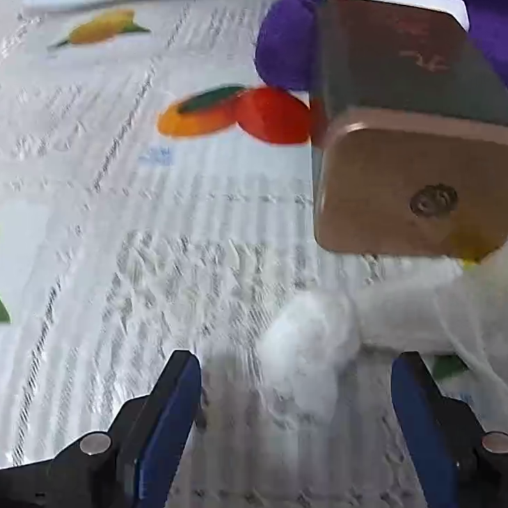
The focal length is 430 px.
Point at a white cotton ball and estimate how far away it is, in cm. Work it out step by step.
Location: (312, 338)
Endpoints: (261, 335), (342, 369)
Size in the image = sqrt((342 - 261)^2 + (369 - 335)^2) = 88 px
Actual size: about 3.0 cm
Depth = focal length * actual size / size in the image = 430 * 3.0 / 88 = 14.7 cm
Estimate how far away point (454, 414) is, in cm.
8.4
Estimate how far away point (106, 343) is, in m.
0.138
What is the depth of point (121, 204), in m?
0.177
